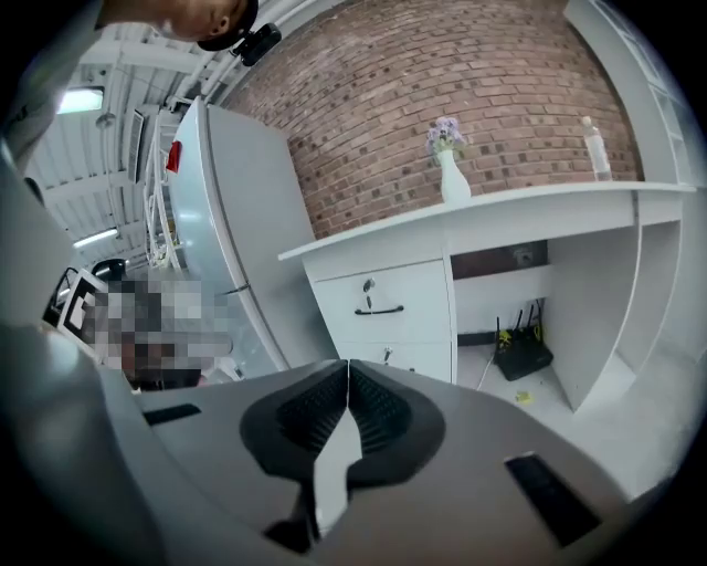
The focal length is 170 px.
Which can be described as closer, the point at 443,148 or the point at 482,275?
the point at 443,148

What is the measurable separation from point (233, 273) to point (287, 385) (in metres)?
0.560

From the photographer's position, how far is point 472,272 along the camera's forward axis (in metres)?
0.708

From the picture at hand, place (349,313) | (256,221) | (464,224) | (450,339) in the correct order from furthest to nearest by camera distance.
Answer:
1. (256,221)
2. (349,313)
3. (450,339)
4. (464,224)

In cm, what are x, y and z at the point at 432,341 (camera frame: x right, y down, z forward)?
(17.9, 13.6, 33.7)

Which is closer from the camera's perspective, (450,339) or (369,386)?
(369,386)

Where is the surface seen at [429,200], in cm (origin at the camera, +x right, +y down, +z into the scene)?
(35.7, -36.4, 68.9)

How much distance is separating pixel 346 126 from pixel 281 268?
2.622 feet

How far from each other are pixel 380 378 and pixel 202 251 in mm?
763

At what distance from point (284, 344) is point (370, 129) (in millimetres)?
1065

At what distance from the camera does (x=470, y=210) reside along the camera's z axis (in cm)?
23.3

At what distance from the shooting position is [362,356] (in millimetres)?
437

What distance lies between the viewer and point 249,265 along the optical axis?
0.545 metres

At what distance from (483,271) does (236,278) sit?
103.3cm

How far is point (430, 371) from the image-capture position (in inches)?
14.55

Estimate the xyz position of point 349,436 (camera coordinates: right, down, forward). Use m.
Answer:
(-0.008, 0.640, 0.537)

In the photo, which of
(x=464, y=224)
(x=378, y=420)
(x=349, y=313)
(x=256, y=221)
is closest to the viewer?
(x=378, y=420)

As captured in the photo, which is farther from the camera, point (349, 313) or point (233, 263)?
point (233, 263)

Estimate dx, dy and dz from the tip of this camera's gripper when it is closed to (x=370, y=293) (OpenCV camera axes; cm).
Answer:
(4.8, -2.3, 25.2)

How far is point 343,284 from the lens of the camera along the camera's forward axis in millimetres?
380

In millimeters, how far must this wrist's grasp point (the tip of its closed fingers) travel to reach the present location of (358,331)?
315

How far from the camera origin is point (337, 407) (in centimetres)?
8.9

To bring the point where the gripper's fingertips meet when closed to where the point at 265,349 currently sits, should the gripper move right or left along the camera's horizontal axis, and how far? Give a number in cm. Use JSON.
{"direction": "left", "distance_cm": 31.1}

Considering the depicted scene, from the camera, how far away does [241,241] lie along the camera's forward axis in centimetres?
52.5

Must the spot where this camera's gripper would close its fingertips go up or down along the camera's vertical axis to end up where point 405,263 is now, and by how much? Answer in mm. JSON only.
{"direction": "up", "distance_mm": 83}

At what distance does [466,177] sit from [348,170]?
57.1 cm

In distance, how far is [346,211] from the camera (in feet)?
2.854
